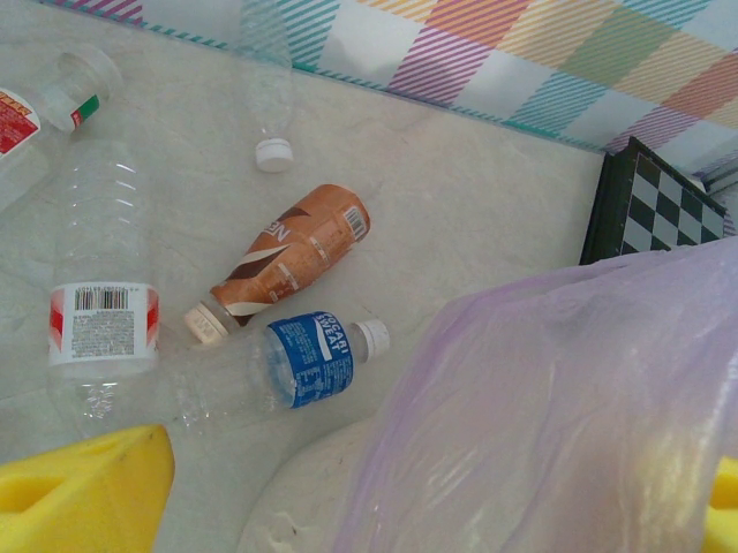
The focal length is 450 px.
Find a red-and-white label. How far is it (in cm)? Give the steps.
Pixel: (100, 322)
Edges: (104, 282), (104, 360)
Size in the image = 360 - 282 = 78 px
True size ≈ 4.7 cm
Depth = focal length × true size / size in the image = 450 × 4.7 / 78 = 27.1 cm
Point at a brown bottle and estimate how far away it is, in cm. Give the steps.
Pixel: (316, 230)
Edges: (195, 334), (357, 197)
Size in the image = √((357 - 195)² + (334 - 197)²) = 212 px
True size ≈ 16.1 cm
Depth = focal length × true size / size in the image = 450 × 16.1 / 212 = 34.2 cm
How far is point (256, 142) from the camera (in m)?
0.425
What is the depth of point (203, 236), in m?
0.374
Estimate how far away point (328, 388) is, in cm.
31.8
